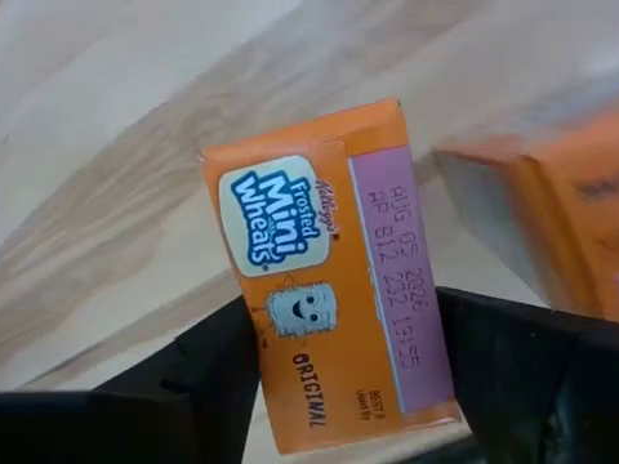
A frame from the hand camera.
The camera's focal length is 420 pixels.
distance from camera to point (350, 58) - 19.3cm
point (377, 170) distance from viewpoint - 8.4cm
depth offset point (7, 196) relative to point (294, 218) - 15.9cm
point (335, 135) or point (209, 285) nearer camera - point (335, 135)
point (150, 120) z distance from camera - 21.8cm
